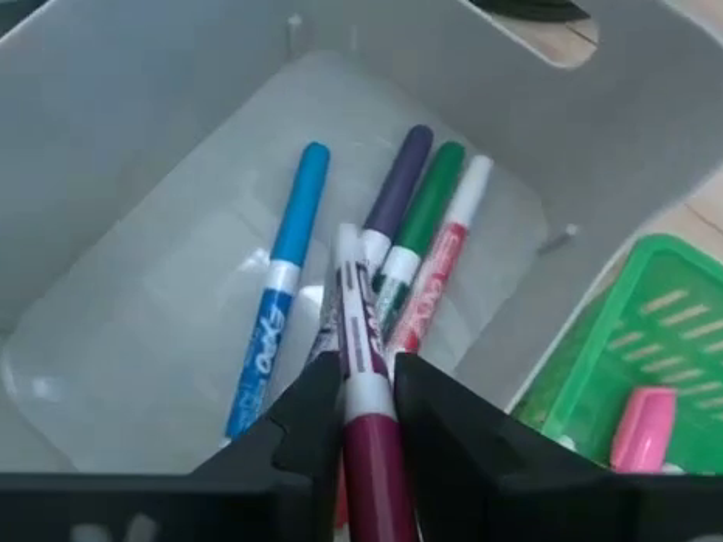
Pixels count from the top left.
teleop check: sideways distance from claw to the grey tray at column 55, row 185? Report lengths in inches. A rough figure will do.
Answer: Roughly 3 inches left for the grey tray at column 55, row 185.
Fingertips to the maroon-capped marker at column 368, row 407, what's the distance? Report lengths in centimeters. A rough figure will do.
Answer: 2 centimeters from the fingertips.
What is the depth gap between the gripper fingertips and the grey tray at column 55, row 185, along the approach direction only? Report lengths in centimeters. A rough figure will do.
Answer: Estimated 5 centimeters.
